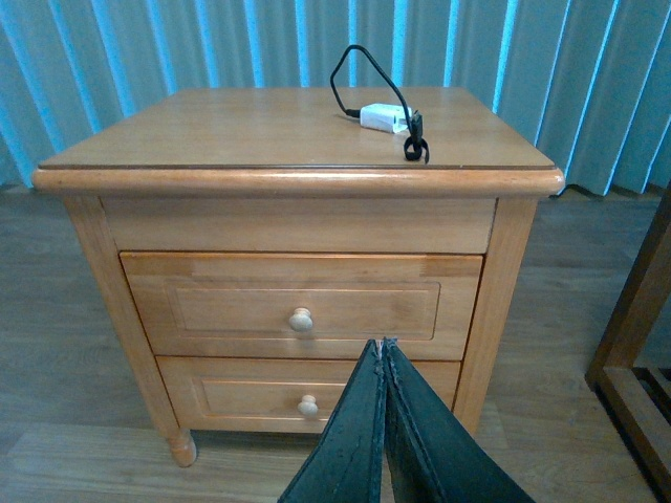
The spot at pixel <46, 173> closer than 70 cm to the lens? yes
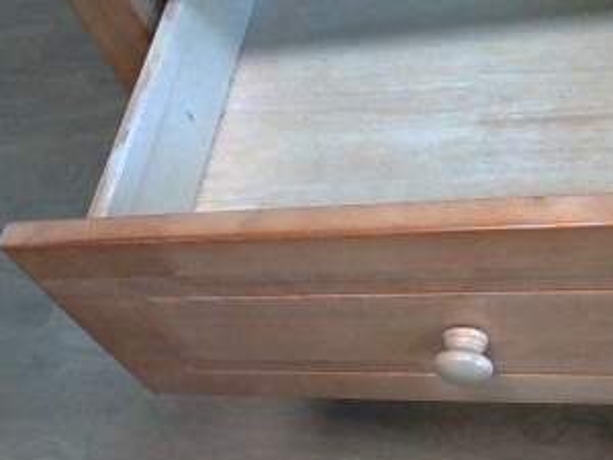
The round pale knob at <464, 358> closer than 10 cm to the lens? no
